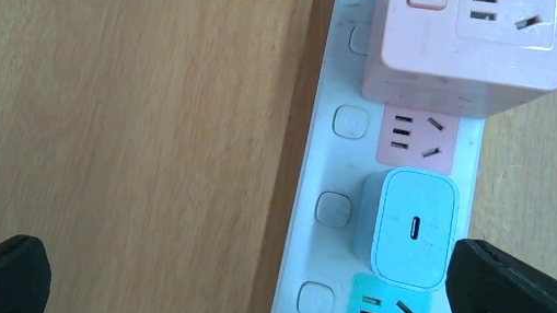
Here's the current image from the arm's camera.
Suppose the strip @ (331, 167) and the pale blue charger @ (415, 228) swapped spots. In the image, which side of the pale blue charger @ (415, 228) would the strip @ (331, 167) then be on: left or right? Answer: right
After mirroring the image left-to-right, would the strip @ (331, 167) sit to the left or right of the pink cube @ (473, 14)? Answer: right
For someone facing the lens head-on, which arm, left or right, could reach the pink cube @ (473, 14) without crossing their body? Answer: left
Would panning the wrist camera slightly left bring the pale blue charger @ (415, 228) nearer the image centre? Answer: no
